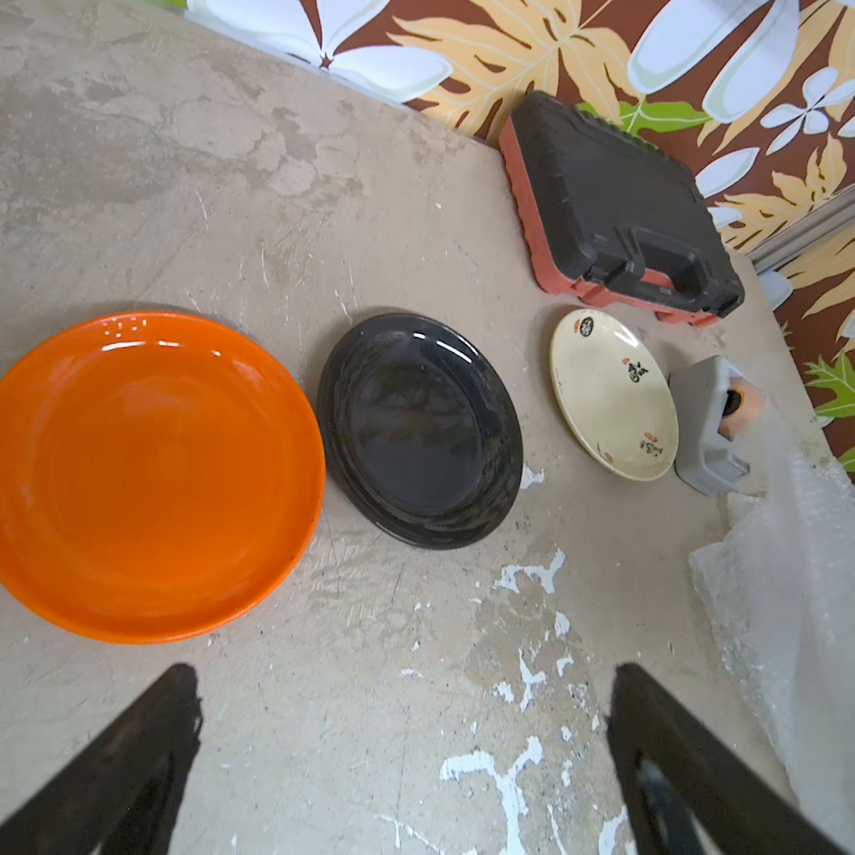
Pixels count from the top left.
If the right half of the photo were blacked out, could you still see the part of the cream plate near (x=613, y=393)?
Options: no | yes
Answer: no
Would a small pan to the left move the glossy orange plate near (x=141, y=473) closer to the edge of the picture?
Options: yes | no
Answer: no
